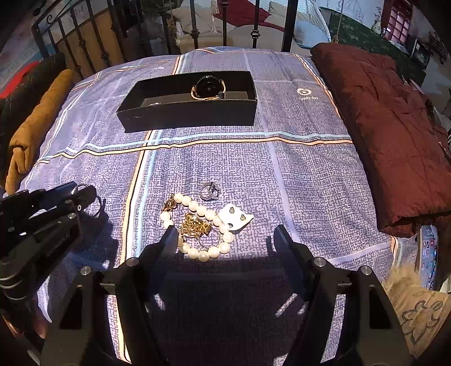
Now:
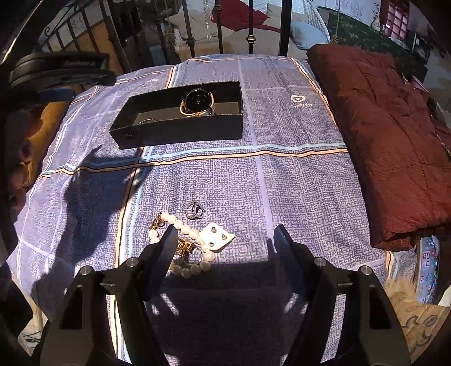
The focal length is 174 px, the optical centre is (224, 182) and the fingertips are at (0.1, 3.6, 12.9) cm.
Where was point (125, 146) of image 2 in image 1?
[131, 130]
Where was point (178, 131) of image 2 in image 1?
[189, 115]
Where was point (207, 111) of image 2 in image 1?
[219, 97]
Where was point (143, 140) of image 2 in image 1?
[151, 124]
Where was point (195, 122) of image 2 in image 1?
[207, 106]
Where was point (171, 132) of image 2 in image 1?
[182, 116]
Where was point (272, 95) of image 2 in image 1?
[280, 87]
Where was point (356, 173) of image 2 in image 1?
[361, 162]
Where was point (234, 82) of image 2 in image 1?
[244, 72]
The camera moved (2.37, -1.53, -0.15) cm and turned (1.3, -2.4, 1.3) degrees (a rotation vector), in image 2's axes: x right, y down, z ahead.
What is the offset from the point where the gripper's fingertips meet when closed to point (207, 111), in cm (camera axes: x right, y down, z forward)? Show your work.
Match in image 1: (219, 97)
Lens distortion: too large to triangulate
Estimated depth ≈ 22.2 cm
Right of the camera ≈ -2.4 cm
Down from the camera ≈ -9.6 cm
From the fingertips = (right, down, depth) - fingertips = (-2.4, -9.6, 22.2) - (0.1, 3.6, 12.9) = (-2.5, -13.2, 9.3) cm
Between the fingers? no
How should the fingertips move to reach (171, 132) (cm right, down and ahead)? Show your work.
Match in image 1: (182, 116)
Lens distortion: small
With the camera's turn undone = (182, 116) rotated by (-1.3, 2.4, -1.3) degrees = (189, 122)
Parallax in x = 189 - 171 = 18 px
Pixels from centre = 189 - 224 = -35 px
Depth = (focal length × move right - pixels from centre × move ahead) / parallax = (174 × 2.37 - (-35) × (-0.15)) / 18 = (412.38 - 5.25) / 18 = 407.13 / 18 = 22.6 cm
Right of the camera ≈ -7.3 cm
Down from the camera ≈ -6.9 cm
From the fingertips = (right, down, depth) - fingertips = (-7.3, -6.9, 22.6) - (0.1, 3.6, 12.9) = (-7.4, -10.5, 9.7) cm
Between the fingers? no
